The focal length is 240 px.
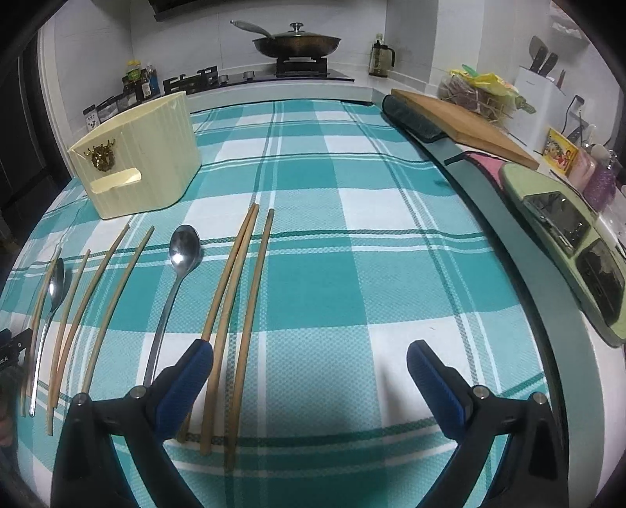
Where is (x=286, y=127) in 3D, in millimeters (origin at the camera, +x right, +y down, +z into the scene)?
(-42, -273, 401)

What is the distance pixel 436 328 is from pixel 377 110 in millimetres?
579

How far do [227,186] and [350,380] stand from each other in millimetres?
257

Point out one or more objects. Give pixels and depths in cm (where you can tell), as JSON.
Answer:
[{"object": "small spoon", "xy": [55, 285]}, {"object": "large spoon", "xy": [182, 250], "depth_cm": 18.9}]

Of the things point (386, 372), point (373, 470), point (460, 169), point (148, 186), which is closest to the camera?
point (373, 470)

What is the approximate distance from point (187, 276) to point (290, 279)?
0.093 metres

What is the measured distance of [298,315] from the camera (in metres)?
0.173

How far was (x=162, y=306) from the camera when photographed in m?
0.175

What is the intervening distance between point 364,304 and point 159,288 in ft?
0.578

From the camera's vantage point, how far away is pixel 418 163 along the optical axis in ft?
1.082

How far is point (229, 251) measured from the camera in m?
0.211

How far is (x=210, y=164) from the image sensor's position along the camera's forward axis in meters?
0.316

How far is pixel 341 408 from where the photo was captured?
0.435 ft

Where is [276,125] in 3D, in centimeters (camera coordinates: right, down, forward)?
(-6.4, -28.9, 41.2)

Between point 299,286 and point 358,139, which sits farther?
point 358,139

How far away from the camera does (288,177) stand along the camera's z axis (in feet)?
0.933

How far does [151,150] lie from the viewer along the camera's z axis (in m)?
0.195

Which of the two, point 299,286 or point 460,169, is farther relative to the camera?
point 460,169
